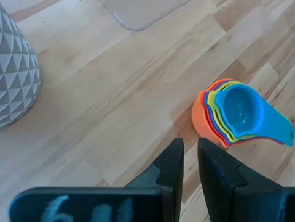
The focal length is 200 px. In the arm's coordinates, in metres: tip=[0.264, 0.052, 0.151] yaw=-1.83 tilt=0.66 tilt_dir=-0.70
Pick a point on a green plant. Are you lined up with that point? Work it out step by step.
Green plant: at (1, 68)
Going straight down, the gripper lands at: (142, 156)
Gap right in the picture ≈ -0.125 m
Gap up in the picture ≈ 0.060 m
Picture right, in the arm's axes = (cos(yaw), sin(yaw)) = (cos(-1.83), sin(-1.83)) = (-0.256, -0.967)
Picture up, in the arm's axes = (-sin(yaw), cos(yaw)) = (0.967, -0.256)
Move = gap right × picture right + gap up × picture up = -0.125 × (-0.256, -0.967) + 0.060 × (0.967, -0.256) = (0.090, 0.106) m
Target = tip + move = (0.264, 0.052) + (0.090, 0.106) = (0.354, 0.158) m
Length of the move = √(0.090² + 0.106²) = 0.139 m
Lined up (within 0.02 m)? 0.139 ≥ 0.02, so no
